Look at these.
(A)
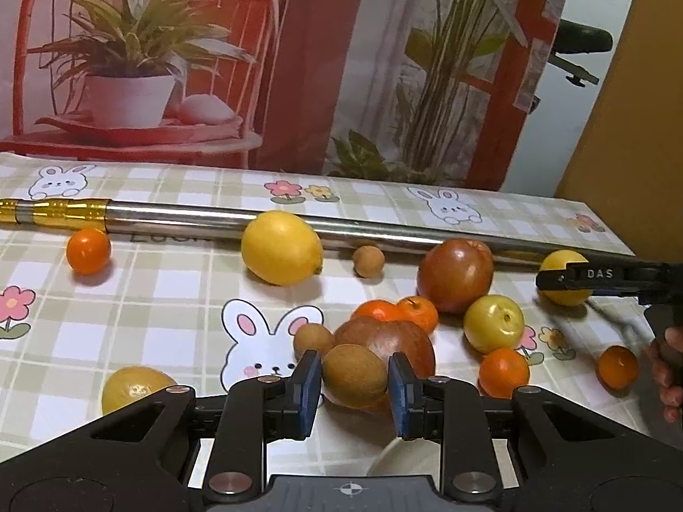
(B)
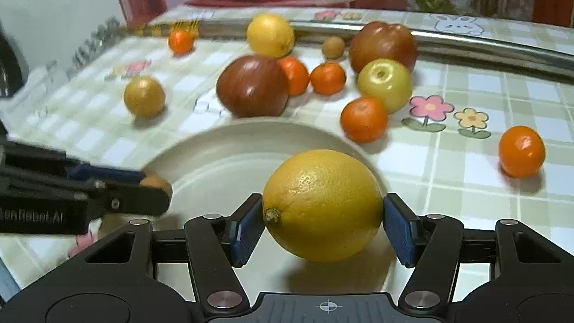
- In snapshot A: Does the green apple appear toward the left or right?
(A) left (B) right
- B
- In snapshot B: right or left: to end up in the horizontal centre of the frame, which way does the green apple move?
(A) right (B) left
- B
